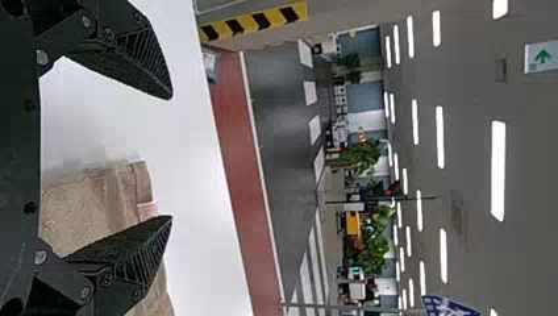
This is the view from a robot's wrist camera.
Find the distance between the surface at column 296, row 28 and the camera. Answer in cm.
~207.4 centimeters

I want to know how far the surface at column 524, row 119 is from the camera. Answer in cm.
~287.2 centimeters

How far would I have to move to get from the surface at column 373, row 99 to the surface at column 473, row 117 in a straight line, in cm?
~754.9 centimeters

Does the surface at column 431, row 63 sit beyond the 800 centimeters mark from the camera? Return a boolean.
False

